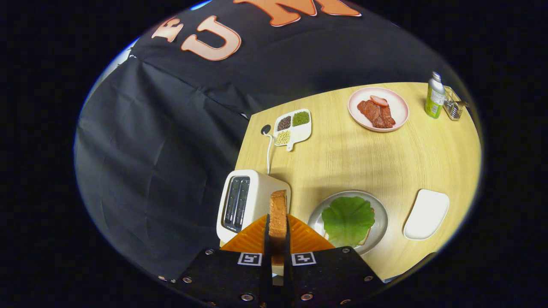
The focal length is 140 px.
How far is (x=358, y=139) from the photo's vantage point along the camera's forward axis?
1.163 ft

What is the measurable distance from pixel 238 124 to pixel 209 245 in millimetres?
1064

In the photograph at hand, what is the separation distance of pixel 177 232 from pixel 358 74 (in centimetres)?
138.4

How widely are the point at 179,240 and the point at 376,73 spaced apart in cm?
148.2

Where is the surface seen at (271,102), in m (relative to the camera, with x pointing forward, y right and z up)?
(0.846, -0.043, 0.428)

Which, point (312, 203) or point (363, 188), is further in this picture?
point (312, 203)

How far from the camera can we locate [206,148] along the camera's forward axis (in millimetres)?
896

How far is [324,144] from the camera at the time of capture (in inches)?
16.44

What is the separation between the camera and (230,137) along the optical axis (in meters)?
0.98

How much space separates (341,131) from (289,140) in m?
0.18

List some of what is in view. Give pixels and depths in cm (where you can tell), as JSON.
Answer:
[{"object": "small metal holder", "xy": [454, 107]}, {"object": "pink plate", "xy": [397, 109]}, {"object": "empty white tray", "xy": [426, 214]}, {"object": "green bottle", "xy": [435, 96]}, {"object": "white toaster", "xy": [248, 200], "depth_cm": 25.9}, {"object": "green leaf", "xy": [348, 220], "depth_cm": 25.9}]

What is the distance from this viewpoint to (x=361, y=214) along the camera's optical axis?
24.8 cm

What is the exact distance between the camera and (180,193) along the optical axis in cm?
69.7

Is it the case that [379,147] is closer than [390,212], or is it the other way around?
[390,212]

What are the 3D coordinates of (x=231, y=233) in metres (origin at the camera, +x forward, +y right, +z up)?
(0.238, -0.094, -0.172)

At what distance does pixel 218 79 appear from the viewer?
66.2 centimetres

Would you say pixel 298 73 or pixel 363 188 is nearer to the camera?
pixel 363 188

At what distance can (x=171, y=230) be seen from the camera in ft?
1.88
